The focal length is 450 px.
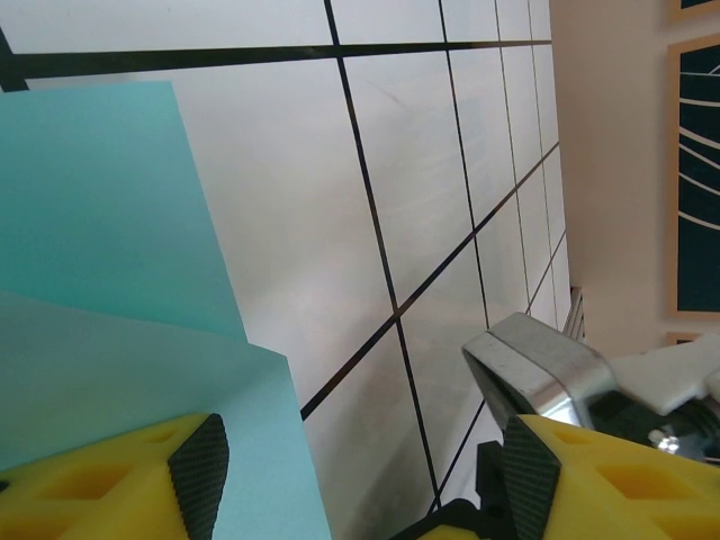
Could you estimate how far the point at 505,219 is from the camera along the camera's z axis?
312 mm

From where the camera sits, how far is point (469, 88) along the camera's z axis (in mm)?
253

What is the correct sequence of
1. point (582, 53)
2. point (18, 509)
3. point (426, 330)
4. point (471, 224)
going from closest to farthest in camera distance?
point (18, 509), point (426, 330), point (471, 224), point (582, 53)

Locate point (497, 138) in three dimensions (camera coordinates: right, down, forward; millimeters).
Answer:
(93, -89, 296)

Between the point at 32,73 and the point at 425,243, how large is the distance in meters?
0.157

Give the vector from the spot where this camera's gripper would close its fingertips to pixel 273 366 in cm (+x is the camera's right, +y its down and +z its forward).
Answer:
(-2.4, -0.9, 2.5)

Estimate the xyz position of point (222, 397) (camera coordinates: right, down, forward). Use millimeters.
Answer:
(-31, 28, 101)

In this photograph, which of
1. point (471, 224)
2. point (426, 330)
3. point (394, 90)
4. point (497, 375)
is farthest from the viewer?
point (471, 224)

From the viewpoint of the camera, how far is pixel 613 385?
0.109m

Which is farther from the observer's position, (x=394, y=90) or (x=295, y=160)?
(x=394, y=90)

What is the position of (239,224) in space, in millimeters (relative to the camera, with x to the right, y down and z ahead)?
(-30, -12, 114)

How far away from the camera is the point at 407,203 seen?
0.624 feet

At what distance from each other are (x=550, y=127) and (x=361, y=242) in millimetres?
367

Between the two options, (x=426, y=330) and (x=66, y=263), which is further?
(x=426, y=330)

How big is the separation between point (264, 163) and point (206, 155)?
0.063 ft

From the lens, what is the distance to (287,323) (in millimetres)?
129

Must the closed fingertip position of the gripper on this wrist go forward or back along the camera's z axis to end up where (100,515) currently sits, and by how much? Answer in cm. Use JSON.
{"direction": "back", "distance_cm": 3.7}

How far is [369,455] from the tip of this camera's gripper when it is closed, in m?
0.079

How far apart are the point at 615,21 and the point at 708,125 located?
14.7cm

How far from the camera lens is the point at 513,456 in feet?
0.296

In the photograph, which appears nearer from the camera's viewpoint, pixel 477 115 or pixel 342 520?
pixel 342 520

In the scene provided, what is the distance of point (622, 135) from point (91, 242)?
0.571m

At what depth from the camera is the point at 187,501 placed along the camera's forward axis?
78 millimetres

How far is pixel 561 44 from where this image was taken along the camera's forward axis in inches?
19.28

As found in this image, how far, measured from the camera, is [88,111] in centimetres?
8.2

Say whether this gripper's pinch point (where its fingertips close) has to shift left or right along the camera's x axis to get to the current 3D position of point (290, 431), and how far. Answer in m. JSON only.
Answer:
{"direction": "left", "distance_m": 0.020}

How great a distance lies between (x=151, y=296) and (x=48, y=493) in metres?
0.037
